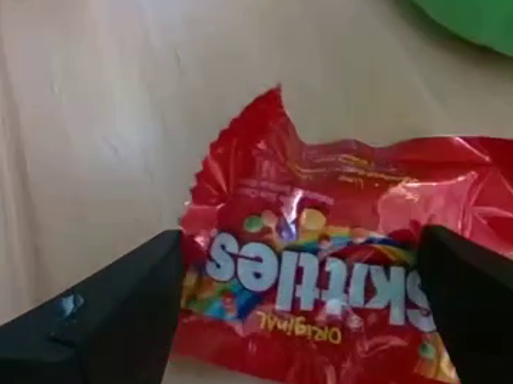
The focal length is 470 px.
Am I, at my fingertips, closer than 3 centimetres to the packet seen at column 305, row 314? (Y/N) Y
